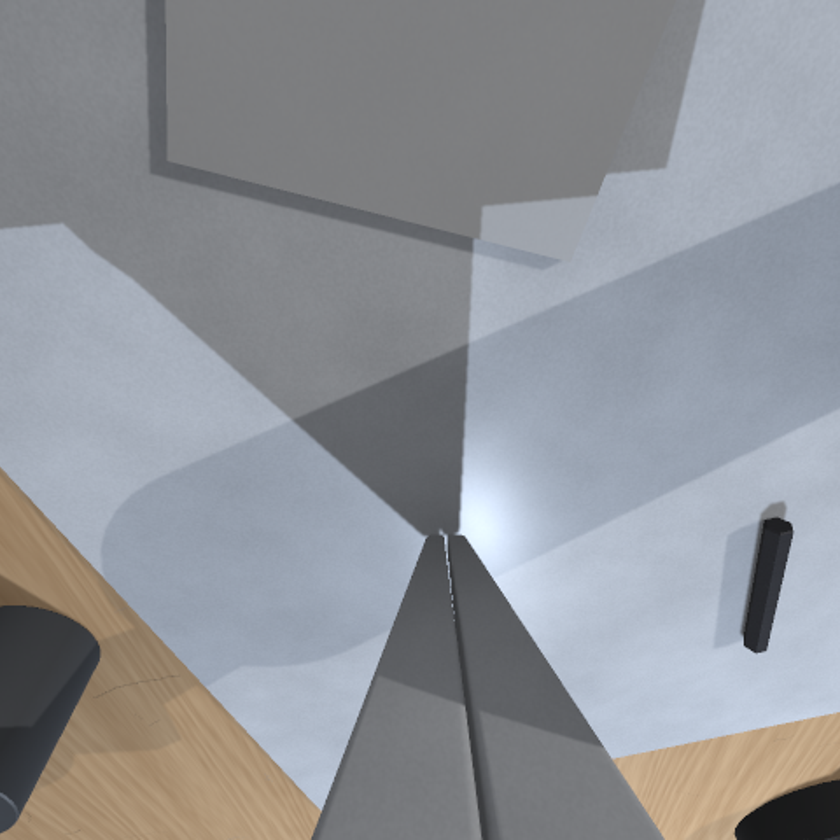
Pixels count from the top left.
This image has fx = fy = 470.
To touch the driver bit, the robot must shift its gripper 0.096 m right, 0.020 m down and 0.001 m forward.
Centering the tool tip on the surface at (623, 730) calls for a sideways translation of 0.077 m right.
For the fingertips to be even with the surface at (623, 730), the arm must advance 0.005 m.
In the wrist camera image, pointing straight at the surface at (623, 730) requires the gripper to move down.
